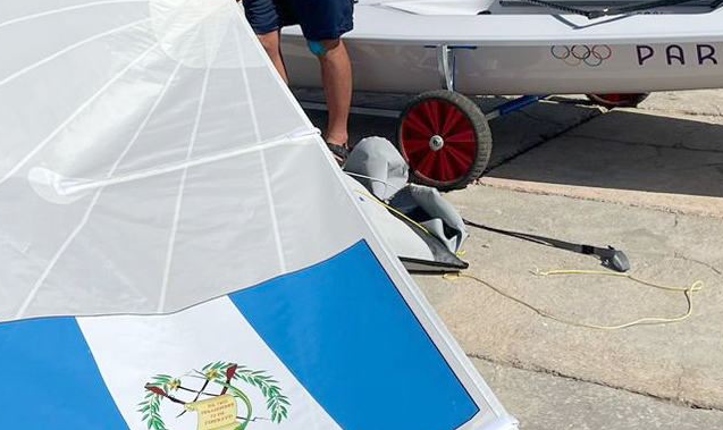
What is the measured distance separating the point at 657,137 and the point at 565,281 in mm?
1930

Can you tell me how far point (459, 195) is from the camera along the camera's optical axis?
239 inches

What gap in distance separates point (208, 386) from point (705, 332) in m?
2.23

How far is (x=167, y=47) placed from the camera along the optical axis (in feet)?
13.7

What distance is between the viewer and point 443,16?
661 centimetres

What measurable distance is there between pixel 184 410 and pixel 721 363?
2153mm

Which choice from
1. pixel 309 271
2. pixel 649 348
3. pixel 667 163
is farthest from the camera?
pixel 667 163

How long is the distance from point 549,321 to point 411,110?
5.50 ft

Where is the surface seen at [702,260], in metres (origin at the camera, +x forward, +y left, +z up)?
(5.26, -1.28, -0.17)

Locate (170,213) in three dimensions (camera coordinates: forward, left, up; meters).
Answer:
(3.45, 0.50, 0.00)

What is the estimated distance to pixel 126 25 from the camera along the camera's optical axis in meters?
4.23

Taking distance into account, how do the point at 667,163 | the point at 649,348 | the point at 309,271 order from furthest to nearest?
the point at 667,163 > the point at 649,348 > the point at 309,271

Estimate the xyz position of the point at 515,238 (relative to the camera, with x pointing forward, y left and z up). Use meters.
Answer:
(5.49, -0.61, -0.09)

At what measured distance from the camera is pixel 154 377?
9.86 feet

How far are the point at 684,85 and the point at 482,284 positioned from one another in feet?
5.09

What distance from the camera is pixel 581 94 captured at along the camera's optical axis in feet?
21.7

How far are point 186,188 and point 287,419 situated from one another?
844 millimetres

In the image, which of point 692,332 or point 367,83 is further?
point 367,83

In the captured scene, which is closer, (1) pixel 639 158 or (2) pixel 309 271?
(2) pixel 309 271

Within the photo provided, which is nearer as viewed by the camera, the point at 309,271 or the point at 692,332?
the point at 309,271

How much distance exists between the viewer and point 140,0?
173 inches

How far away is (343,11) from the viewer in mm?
5991

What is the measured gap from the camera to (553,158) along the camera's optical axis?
21.3ft
